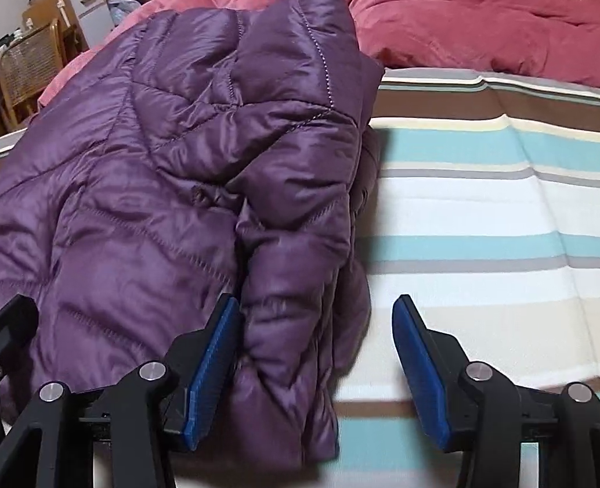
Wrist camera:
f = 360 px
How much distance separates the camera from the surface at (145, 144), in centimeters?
15.5 cm

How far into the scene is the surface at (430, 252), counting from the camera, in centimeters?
18.4 cm

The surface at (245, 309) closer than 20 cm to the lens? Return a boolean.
true

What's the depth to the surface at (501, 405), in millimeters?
63 mm

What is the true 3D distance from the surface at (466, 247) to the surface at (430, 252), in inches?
0.8 in

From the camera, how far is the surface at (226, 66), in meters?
0.161 m

